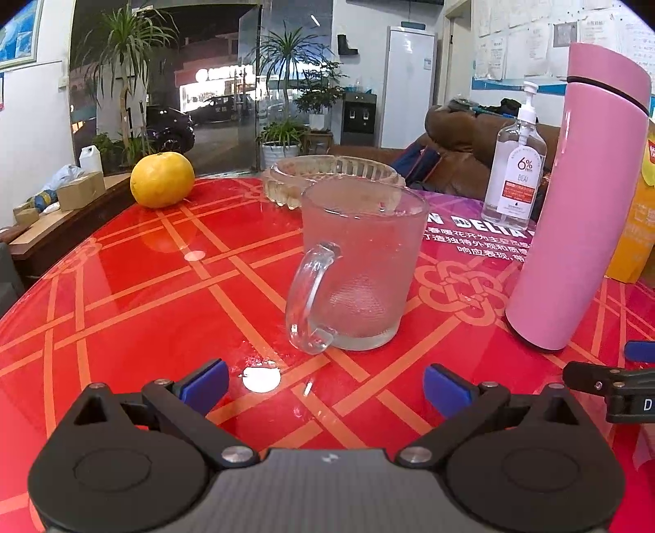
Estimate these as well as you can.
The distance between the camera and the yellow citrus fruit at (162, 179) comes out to 34.7cm.
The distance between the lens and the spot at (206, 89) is 265.4cm.
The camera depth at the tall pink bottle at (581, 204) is 13.1cm.
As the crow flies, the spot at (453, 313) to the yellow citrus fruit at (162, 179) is 38.1cm.
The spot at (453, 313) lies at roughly 22.5cm from the camera.
